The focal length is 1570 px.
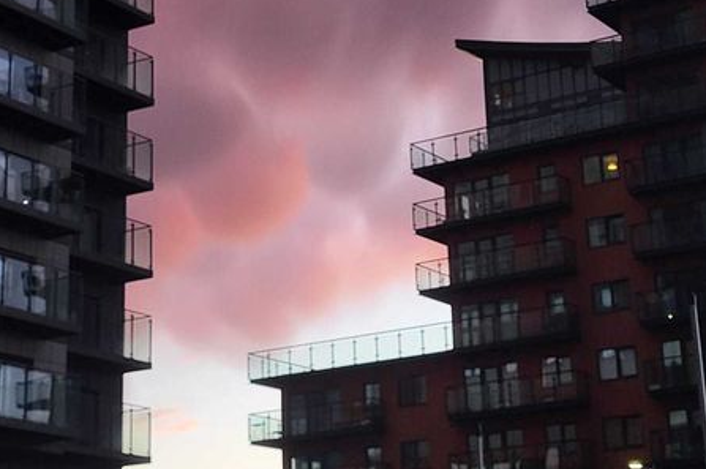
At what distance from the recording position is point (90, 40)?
6603 cm

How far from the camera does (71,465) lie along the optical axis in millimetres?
59797

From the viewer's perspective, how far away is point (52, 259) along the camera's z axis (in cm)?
5867

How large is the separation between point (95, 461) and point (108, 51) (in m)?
17.8

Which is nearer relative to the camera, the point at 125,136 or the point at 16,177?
the point at 16,177

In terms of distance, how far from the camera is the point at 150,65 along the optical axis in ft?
222

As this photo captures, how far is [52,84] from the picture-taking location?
5860cm

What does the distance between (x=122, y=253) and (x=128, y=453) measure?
9153mm

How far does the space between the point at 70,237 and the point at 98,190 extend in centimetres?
388

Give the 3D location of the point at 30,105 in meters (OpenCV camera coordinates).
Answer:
(-11.77, -4.73, 56.98)

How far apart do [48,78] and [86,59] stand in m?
7.39

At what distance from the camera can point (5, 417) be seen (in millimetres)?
52803

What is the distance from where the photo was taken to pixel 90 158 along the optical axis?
65239 mm

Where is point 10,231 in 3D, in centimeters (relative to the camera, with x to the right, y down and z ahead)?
(-1247, -11, 5679)

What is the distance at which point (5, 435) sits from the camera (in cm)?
5390

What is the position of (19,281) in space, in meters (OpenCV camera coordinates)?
(-11.85, 1.69, 55.55)

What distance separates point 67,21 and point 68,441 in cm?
1584

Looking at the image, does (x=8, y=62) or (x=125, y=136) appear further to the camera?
(x=125, y=136)

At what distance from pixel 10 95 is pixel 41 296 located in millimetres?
7336

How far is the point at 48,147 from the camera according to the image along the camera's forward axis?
5926 cm
